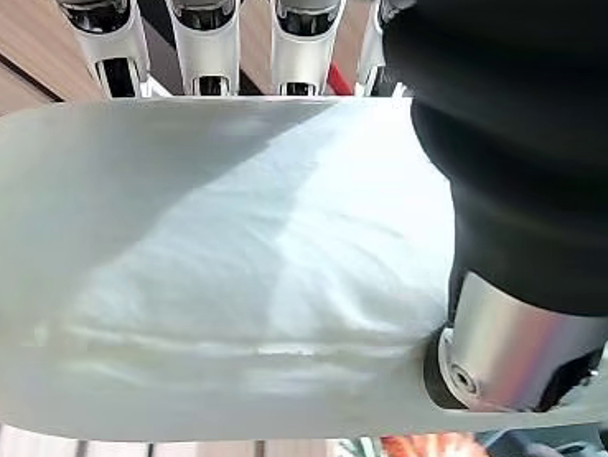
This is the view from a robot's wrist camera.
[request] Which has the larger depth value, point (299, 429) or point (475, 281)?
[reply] Point (299, 429).
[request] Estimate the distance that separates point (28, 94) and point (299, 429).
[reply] Roughly 34.6 cm.
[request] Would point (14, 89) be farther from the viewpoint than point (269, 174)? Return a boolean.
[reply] True
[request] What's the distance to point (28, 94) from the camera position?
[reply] Roughly 36.3 cm.
